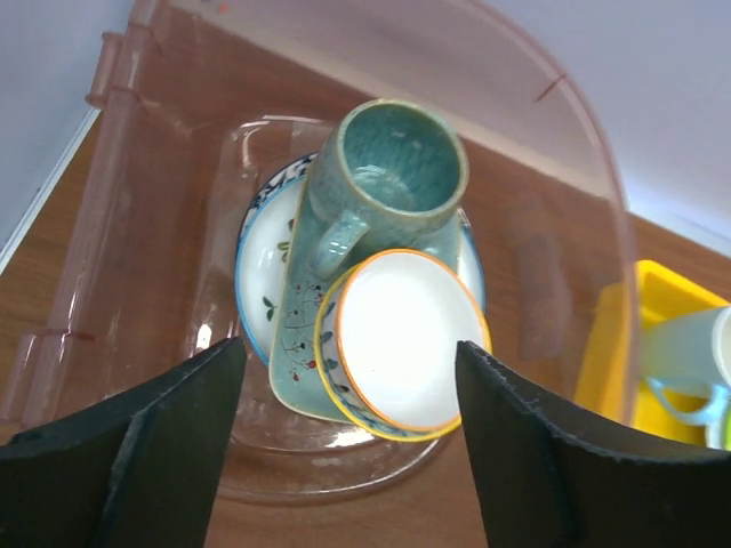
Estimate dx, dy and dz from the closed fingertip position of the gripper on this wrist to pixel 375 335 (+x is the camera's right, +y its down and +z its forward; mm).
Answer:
(10, 10, 116)

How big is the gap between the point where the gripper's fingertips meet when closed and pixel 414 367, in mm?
131

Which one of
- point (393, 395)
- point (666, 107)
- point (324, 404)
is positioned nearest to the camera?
point (393, 395)

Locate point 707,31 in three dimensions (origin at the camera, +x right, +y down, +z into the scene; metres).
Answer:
(0.252, -0.186, 0.333)

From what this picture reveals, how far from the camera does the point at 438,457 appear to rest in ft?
1.29

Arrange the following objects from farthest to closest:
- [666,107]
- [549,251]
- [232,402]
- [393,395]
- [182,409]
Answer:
[666,107], [549,251], [393,395], [232,402], [182,409]

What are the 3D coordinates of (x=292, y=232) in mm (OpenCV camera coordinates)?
(-60, -34, 336)

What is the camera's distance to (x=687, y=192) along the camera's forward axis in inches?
19.65

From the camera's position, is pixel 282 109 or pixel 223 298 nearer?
pixel 223 298

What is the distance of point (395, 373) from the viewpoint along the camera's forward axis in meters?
0.26

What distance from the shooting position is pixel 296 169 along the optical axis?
0.40 metres

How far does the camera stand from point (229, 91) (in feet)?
1.39

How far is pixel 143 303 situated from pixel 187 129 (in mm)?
163

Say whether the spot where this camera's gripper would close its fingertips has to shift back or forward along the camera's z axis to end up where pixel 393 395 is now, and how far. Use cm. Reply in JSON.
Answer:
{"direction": "forward", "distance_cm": 10.9}

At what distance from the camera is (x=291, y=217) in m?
0.36

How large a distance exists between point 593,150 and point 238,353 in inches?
11.22

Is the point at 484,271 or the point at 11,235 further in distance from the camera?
the point at 484,271

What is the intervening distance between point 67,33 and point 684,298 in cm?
60.4

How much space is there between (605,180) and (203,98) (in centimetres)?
35.2

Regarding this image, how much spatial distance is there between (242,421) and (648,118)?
1.515 ft

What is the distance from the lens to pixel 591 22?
0.35 meters

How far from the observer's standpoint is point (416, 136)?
1.066 ft

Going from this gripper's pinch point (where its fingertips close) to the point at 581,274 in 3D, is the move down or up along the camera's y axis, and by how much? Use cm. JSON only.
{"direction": "up", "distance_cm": 2.7}

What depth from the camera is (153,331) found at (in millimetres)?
362

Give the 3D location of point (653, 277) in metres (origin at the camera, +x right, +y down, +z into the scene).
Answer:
(0.271, 0.000, 0.425)

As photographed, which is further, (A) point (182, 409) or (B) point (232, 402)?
(B) point (232, 402)

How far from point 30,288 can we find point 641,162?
23.30 inches
